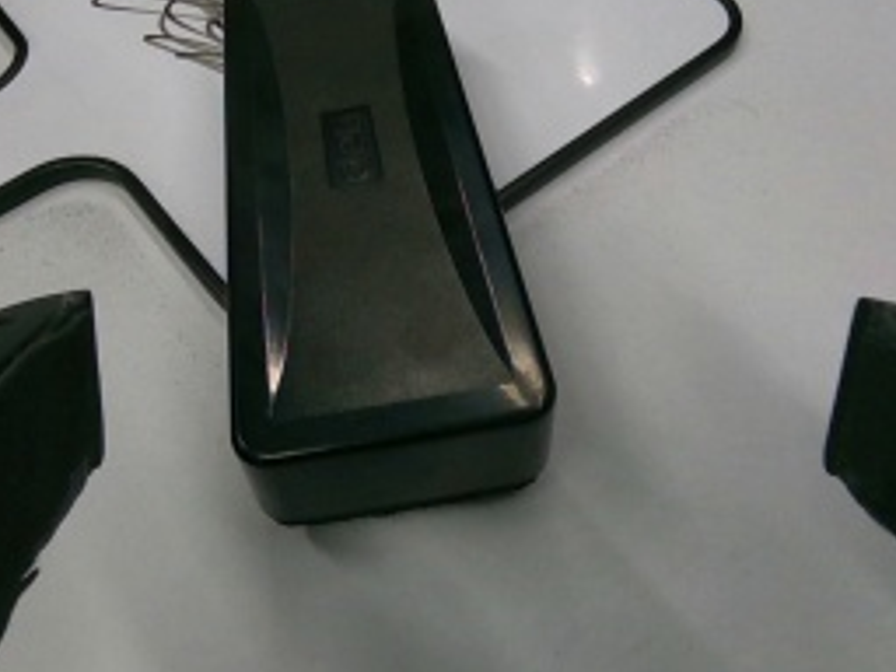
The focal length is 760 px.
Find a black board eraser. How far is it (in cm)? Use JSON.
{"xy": [393, 383], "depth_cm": 11.7}
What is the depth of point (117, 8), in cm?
23.1
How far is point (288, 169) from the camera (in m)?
0.14
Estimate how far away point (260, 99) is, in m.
0.16
